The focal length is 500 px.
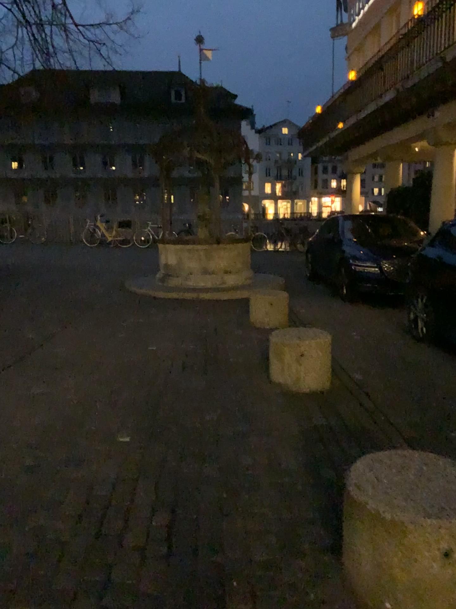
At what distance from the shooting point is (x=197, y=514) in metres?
2.21

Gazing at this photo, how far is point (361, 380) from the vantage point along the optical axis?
4098mm

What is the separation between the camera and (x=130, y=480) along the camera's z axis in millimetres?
2488

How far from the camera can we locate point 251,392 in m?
3.79

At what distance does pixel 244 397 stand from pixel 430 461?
77.0 inches

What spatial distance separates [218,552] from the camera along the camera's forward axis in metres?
1.97

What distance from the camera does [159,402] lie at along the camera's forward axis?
11.6 feet

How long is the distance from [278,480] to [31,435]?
4.95 feet

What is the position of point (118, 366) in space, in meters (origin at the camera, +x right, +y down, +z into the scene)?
(-0.94, 0.59, 4.35)

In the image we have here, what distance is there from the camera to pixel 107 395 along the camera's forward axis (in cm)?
368

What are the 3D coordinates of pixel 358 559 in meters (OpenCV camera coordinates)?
(0.43, 0.85, 1.65)

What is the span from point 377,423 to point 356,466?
1523 millimetres

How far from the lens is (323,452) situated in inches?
110

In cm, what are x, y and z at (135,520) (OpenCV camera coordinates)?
(-39, 96, 216)

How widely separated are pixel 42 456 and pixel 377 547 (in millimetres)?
1863

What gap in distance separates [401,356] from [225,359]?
5.50 ft

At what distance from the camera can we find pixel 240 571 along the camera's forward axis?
6.10 feet
